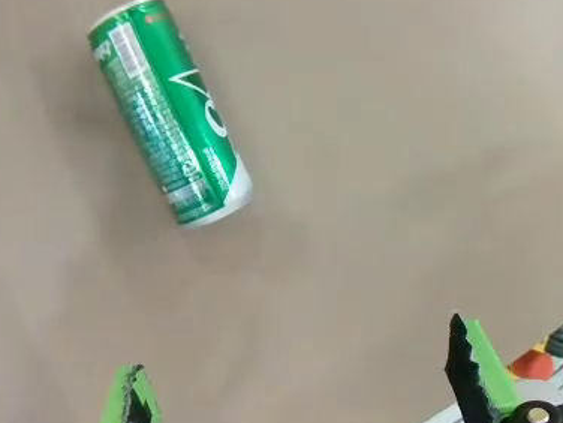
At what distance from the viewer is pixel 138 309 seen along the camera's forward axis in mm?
356

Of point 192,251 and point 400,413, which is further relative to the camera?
point 400,413

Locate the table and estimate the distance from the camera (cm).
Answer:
(433, 74), 40.7 cm

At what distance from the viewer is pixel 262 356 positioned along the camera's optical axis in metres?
0.382

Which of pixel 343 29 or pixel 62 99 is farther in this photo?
pixel 343 29

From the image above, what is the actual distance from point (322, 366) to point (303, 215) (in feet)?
0.382

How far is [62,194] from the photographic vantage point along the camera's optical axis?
1.103 feet

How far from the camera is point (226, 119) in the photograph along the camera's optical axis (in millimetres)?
363

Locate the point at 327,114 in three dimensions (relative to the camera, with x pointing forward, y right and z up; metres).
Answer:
(0.384, 0.032, 0.070)

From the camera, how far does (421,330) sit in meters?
0.418

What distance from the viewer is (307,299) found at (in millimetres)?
389

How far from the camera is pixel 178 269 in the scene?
1.187ft

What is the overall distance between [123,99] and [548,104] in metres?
0.364

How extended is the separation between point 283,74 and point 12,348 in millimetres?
269

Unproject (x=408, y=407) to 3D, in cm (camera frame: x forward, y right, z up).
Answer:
(42.1, 10.4, -16.3)

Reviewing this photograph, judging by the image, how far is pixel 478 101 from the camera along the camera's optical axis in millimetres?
421

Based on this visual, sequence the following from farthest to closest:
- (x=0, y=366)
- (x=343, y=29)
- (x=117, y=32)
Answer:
1. (x=343, y=29)
2. (x=0, y=366)
3. (x=117, y=32)

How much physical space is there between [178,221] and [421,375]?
0.238 m
